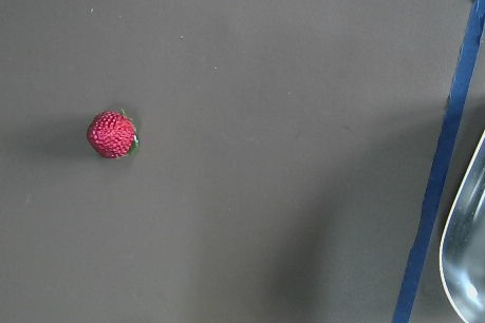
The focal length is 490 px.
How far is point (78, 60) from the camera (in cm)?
35.3
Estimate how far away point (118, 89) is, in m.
0.347
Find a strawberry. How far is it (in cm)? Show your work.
Position in the image: (111, 132)
Endpoints: (101, 113), (123, 156)
Apparent span = sqrt((123 - 101)^2 + (156 - 113)^2) = 48 px
Actual span ≈ 3.3 cm
Distance from the camera = focal length * actual span / apparent span = 490 * 3.3 / 48 = 33.7 cm
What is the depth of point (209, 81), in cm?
33.3
